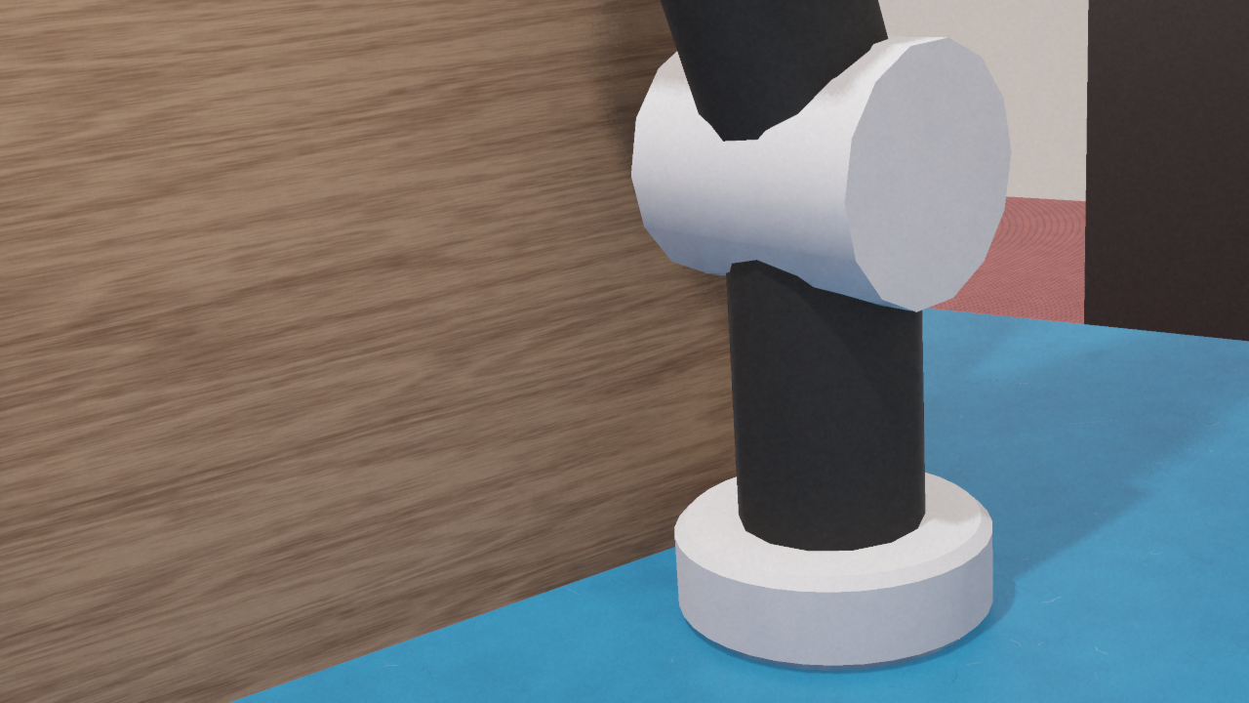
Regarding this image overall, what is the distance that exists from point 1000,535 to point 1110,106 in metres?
1.695

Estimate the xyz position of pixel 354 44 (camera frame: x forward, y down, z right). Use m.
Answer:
(0.542, -0.102, -0.089)

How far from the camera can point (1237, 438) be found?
29.04 inches

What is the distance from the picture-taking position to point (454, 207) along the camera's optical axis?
1.887ft

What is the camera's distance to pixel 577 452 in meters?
0.627

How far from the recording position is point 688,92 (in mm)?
551

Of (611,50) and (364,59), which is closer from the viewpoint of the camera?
(364,59)

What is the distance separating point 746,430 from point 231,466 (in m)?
0.176

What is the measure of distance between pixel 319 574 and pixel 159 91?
0.176m

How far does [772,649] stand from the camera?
55.7 cm

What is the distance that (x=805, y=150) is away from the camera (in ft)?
1.669

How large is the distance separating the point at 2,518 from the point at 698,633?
240 mm

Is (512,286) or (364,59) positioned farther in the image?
(512,286)

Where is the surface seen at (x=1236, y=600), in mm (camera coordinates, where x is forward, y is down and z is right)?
(586, 89, 219)

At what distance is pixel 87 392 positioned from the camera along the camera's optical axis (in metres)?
0.514

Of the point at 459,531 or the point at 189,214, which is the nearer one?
the point at 189,214

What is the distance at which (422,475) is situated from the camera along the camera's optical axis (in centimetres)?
59.0

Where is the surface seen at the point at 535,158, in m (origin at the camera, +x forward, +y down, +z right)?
(0.590, -0.069, -0.032)

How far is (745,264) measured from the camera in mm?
552

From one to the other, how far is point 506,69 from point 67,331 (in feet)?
0.574

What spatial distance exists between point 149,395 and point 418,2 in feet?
0.518
